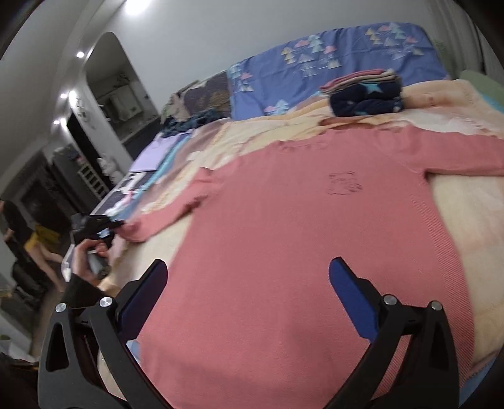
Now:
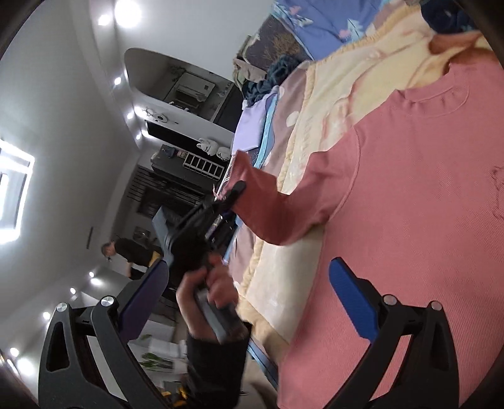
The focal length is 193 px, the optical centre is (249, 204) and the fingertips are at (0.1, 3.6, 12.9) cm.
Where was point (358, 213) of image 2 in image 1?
[224, 202]
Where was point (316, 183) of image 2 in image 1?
[196, 185]
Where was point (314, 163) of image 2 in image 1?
[199, 174]
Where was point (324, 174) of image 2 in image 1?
[204, 180]
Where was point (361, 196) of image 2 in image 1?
[228, 192]
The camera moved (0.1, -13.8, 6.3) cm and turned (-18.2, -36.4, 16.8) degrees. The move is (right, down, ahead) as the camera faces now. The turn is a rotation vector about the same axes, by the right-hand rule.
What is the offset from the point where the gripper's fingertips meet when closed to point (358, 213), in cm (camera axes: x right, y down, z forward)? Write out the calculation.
Match in image 1: (224, 202)
Lens distortion: large, but it has little effect on this depth
With the camera's turn undone = (224, 202) rotated by (18.2, 36.4, -16.8) degrees = (347, 120)
Parallax in y = 120 − 213 = -93 px
Pixels from centre = 120 − 204 = -84 px
Depth = (focal length × move down − pixels from centre × move ahead) / parallax = (193 × (-13.8) − (-84) × 6.3) / (-93) = (-2663.4 − (-529.2)) / (-93) = -2134.2 / (-93) = 22.9 cm
Right of the camera ≈ 14.6 cm
Down from the camera ≈ 1.2 cm
From the fingertips = (right, down, depth) − fingertips = (14.6, 1.2, 22.9) − (0.1, 3.6, 12.9) = (14.5, -2.4, 10.0) cm
Between the fingers? no
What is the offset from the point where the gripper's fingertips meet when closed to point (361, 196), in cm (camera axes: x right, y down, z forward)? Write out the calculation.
Match in image 1: (228, 192)
Lens distortion: large, but it has little effect on this depth
With the camera's turn undone = (228, 192) rotated by (18.2, 36.4, -16.8) degrees = (350, 106)
Parallax in y = 106 − 196 = -90 px
Pixels from centre = 106 − 204 = -98 px
Depth = (focal length × move down − pixels from centre × move ahead) / parallax = (193 × (-13.8) − (-98) × 6.3) / (-90) = (-2663.4 − (-617.4)) / (-90) = -2046 / (-90) = 22.7 cm
Right of the camera ≈ 15.0 cm
Down from the camera ≈ -1.0 cm
From the fingertips = (right, down, depth) − fingertips = (15.0, -1.0, 22.7) − (0.1, 3.6, 12.9) = (14.9, -4.6, 9.8) cm
Between the fingers? no
